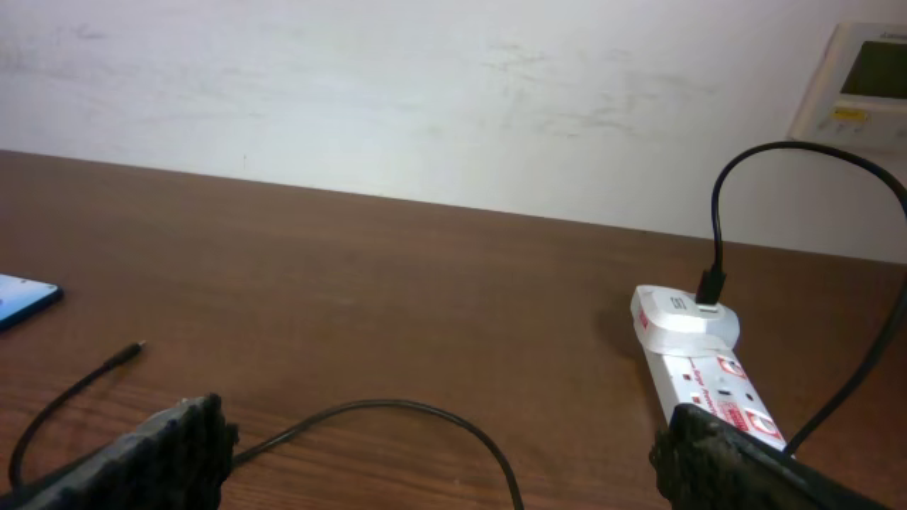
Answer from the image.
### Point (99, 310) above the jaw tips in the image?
Yes.

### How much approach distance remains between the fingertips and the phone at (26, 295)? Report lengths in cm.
Looks like 25.4 centimeters.

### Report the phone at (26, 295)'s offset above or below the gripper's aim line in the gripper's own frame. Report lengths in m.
Move the gripper 0.117 meters down.

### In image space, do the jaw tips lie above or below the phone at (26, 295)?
The jaw tips appear below the phone at (26, 295) in the photo.

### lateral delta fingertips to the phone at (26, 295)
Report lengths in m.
My estimate is 0.352 meters left.

